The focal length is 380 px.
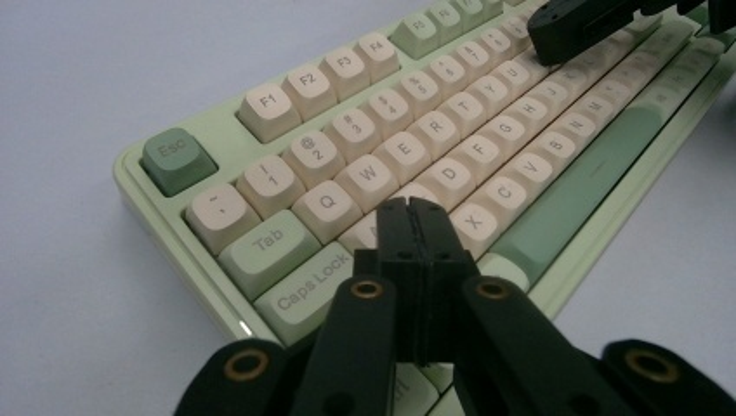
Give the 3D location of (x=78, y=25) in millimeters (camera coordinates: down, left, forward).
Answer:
(-106, 166, 215)

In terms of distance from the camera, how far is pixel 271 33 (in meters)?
0.227

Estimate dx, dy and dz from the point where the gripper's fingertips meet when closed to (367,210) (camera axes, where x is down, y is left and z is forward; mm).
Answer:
(-7, 10, 18)

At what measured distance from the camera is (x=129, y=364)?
0.122 metres

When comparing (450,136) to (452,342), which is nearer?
(452,342)

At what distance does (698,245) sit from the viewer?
16.9cm

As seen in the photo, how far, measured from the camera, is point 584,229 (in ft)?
0.457

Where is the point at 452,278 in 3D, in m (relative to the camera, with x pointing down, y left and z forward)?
(0.014, -0.017, 0.077)

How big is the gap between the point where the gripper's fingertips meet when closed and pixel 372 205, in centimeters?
2.2

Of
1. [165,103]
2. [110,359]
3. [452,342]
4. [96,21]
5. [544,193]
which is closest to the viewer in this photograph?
[452,342]

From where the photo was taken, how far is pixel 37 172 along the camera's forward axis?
0.159m

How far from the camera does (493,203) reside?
0.135m

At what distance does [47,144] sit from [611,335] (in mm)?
249

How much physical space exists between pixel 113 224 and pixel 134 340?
0.050m

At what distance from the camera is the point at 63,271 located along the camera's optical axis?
0.448 feet

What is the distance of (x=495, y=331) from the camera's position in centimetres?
5.6

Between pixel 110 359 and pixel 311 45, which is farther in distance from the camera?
pixel 311 45

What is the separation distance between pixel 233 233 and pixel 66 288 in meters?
0.071

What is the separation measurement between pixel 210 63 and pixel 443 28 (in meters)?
0.126

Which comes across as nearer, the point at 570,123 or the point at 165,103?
the point at 570,123

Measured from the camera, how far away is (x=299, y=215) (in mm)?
127

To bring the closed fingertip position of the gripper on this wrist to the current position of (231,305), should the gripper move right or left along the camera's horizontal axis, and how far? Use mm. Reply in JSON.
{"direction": "left", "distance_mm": 50}

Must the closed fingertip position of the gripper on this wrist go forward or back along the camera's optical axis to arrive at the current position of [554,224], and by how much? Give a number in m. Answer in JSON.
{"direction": "forward", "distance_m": 0.021}

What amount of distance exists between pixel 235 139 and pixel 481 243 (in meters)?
0.096

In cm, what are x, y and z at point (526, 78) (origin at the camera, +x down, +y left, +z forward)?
(-6.1, -7.4, 17.6)

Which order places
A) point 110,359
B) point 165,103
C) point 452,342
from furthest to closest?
1. point 165,103
2. point 110,359
3. point 452,342

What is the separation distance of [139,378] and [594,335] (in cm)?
16.0
